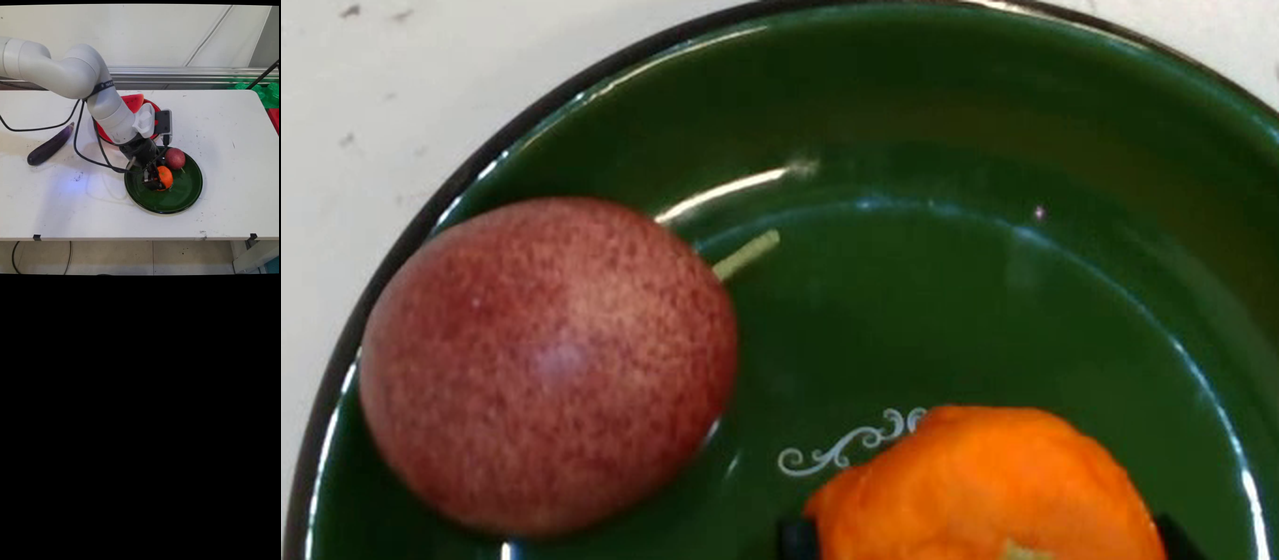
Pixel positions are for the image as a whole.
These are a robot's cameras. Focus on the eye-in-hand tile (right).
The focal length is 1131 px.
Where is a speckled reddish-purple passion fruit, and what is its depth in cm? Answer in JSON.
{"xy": [548, 363], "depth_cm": 18.6}
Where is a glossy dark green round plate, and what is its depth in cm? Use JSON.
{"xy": [1049, 171], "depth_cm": 25.0}
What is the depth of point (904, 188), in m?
0.252
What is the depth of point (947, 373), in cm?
24.6
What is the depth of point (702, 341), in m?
0.199
